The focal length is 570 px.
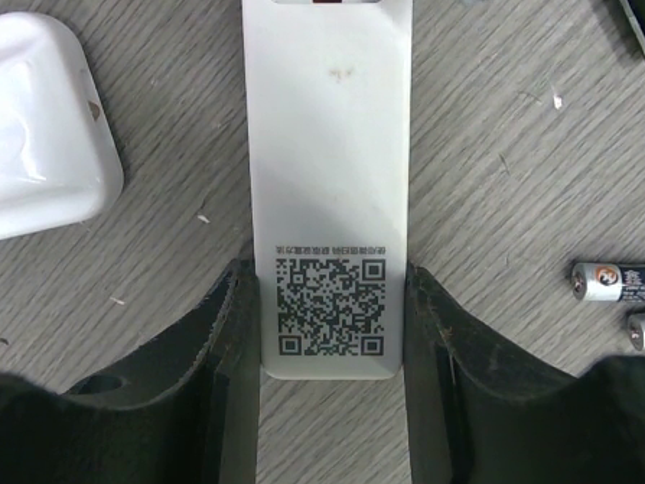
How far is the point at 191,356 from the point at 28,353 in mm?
103

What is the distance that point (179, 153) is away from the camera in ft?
0.476

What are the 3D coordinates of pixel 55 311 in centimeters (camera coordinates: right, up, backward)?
(-7.4, -1.9, -16.1)

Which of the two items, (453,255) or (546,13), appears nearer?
(546,13)

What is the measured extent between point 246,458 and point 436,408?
0.134ft

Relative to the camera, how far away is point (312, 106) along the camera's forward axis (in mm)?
117

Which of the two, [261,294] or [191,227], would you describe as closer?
[261,294]

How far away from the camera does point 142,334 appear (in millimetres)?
162

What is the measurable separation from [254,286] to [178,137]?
0.046m

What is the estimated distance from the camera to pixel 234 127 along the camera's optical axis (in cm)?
14.2

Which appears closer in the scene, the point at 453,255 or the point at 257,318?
the point at 257,318

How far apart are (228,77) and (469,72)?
2.33 inches

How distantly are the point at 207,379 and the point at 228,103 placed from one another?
0.082m

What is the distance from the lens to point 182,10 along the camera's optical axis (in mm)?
134

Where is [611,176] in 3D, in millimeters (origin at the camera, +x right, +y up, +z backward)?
(74, 17, -141)

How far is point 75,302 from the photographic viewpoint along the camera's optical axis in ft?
0.525

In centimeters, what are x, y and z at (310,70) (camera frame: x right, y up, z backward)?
(-0.2, 3.5, -11.5)

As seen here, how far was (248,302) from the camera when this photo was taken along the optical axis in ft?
0.374

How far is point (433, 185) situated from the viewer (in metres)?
0.144

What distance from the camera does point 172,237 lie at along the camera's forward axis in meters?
0.153

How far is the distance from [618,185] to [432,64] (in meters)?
0.058
